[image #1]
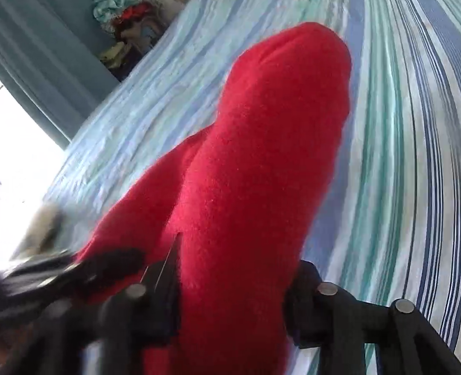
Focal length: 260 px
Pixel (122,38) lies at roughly one hundred seventy-four centimetres from the camera.
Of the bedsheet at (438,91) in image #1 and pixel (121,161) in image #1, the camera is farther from pixel (121,161) in image #1.
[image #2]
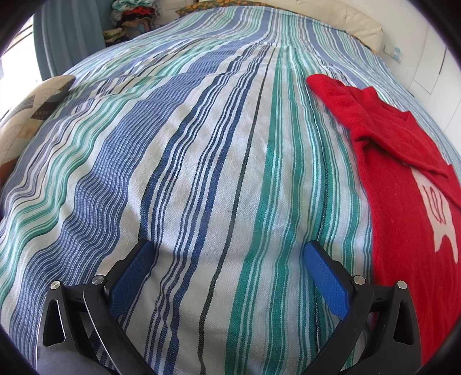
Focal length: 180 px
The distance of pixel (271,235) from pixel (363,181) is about nine centimetres.
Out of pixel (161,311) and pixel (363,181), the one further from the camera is pixel (363,181).
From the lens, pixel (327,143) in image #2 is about thirteen centimetres away.
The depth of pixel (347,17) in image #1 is fifty centimetres.
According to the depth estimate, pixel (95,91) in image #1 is one hundred fifty-eight centimetres from the camera.
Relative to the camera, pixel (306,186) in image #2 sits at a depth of eleven centimetres.
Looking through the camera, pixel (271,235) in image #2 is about nine centimetres away.
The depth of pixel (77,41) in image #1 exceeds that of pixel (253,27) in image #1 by seventy-one centimetres.
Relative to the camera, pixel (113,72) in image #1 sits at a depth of one hundred sixty-nine centimetres.
